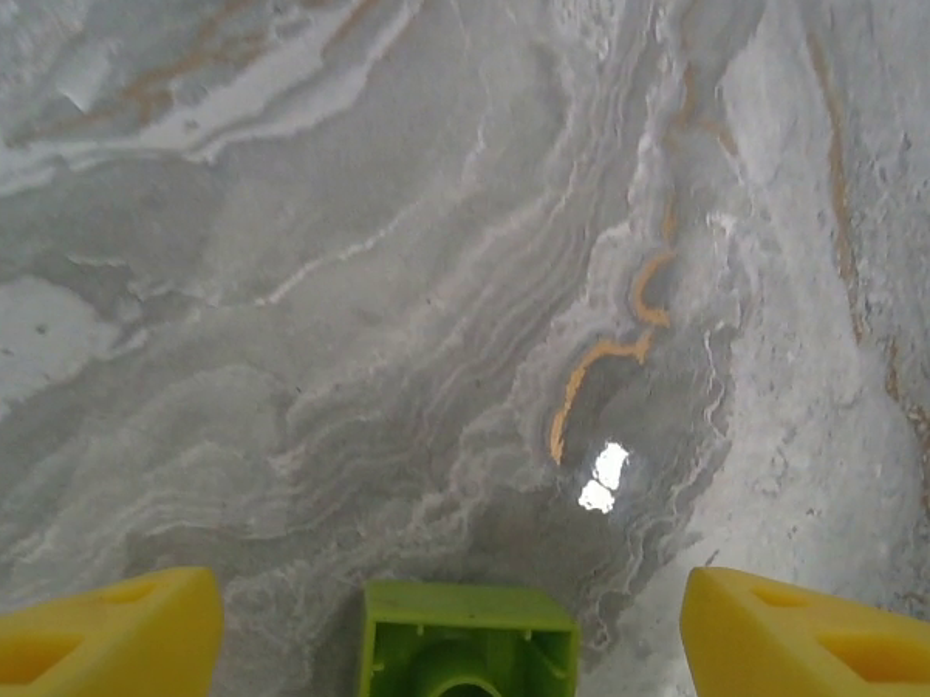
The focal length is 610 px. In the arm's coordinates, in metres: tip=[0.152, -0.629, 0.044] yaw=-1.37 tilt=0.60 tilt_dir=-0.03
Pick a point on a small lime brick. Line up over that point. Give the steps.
Small lime brick: at (466, 677)
Where the gripper would land: (450, 601)
Offset right in the image ~ 0.001 m
Offset up in the image ~ -0.009 m
Image right, in the arm's axes = (cos(yaw), sin(yaw)) = (cos(-1.37), sin(-1.37)) = (0.199, -0.980)
Image up, in the arm's axes = (-sin(yaw), cos(yaw)) = (0.980, 0.199)
Move = offset right * image right + offset up * image up = 0.001 * (0.199, -0.980) + (-0.009) * (0.980, 0.199) = (-0.009, -0.003) m
Target = tip + move = (0.152, -0.629) + (-0.009, -0.003) = (0.143, -0.632) m
Distance to move = sqrt((-0.009)**2 + (-0.003)**2) = 0.009 m
Lined up already (within 0.02 m)? 0.009 < 0.02, so yes
